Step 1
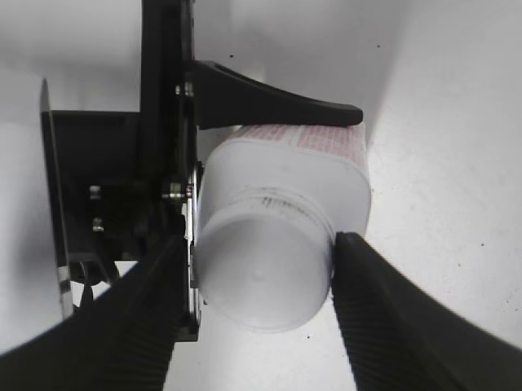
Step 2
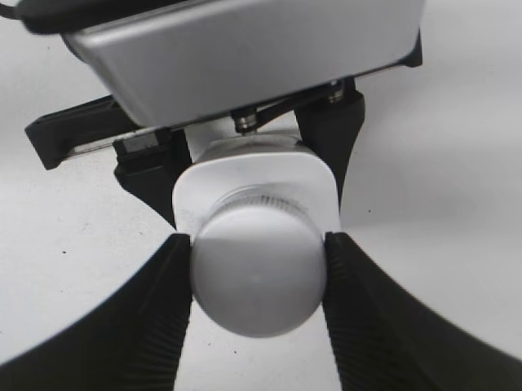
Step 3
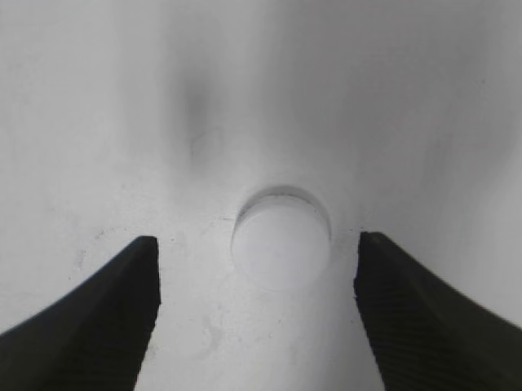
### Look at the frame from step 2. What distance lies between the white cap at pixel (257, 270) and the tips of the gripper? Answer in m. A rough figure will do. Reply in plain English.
The gap between the jaw tips and the white cap at pixel (257, 270) is about 0.01 meters.

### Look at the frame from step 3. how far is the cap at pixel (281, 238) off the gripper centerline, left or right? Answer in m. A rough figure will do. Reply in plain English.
The left/right displacement of the cap at pixel (281, 238) relative to the tool tip is 0.01 meters to the right.

